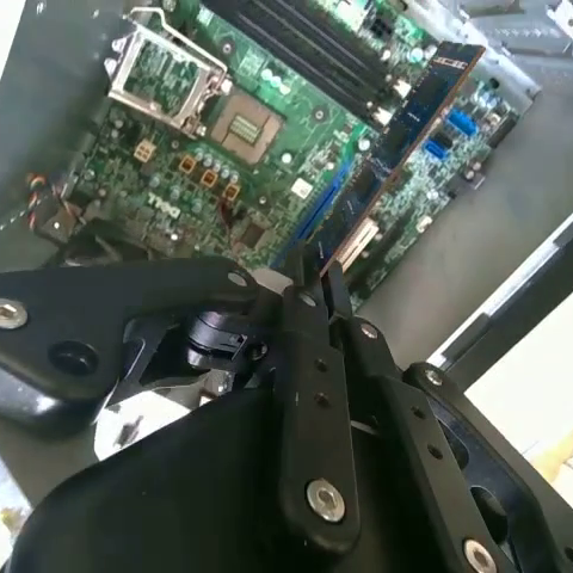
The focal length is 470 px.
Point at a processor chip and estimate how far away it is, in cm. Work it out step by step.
Position in the image: (245, 128)
Opposite edges: (222, 111), (270, 143)
Apparent span = sqrt((270 - 222)^2 + (143 - 111)^2) = 58 px
Real span: about 4.0 cm
Distance from the camera = focal length * real span / apparent span = 470 * 4.0 / 58 = 32.4 cm
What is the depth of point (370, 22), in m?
0.301
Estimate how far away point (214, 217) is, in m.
0.366
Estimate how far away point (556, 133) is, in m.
0.290
